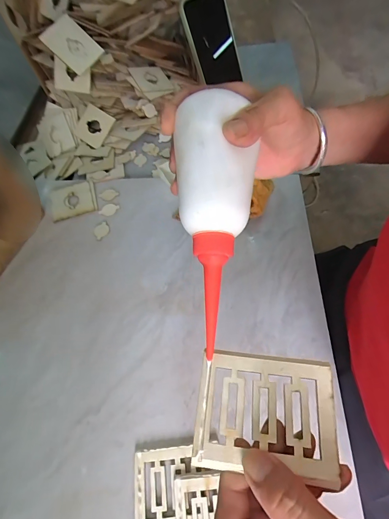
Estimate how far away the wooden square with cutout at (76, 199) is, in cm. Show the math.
Edge pixels: (50, 207), (95, 194)
Physical span ≈ 7.5 cm
Span in the image = √((95 - 50)² + (207 - 194)²) = 47 px
Focal length ≈ 300 px
Depth = focal length · physical span / span in the image = 300 · 7.5 / 47 = 47.9 cm
